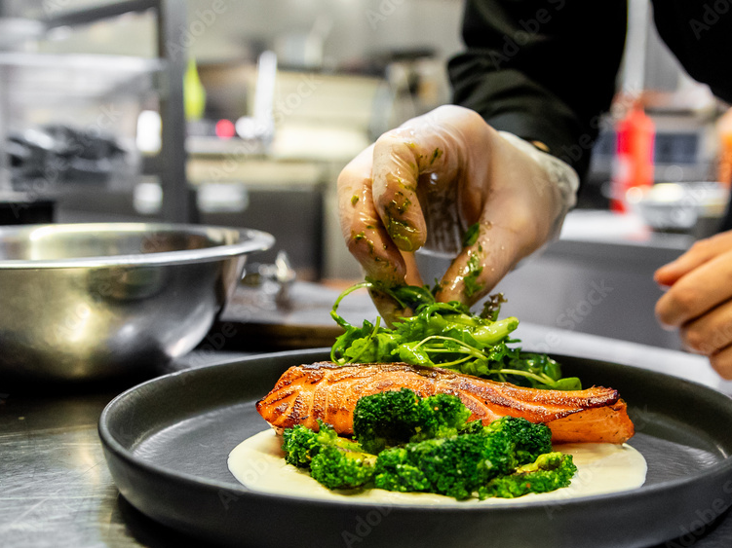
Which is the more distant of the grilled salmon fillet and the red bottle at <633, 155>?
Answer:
the red bottle
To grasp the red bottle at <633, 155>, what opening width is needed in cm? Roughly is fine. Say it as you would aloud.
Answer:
seven centimetres
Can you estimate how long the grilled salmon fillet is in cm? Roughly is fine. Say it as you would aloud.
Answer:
seventeen centimetres
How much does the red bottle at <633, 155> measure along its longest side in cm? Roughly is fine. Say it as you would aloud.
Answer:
nineteen centimetres
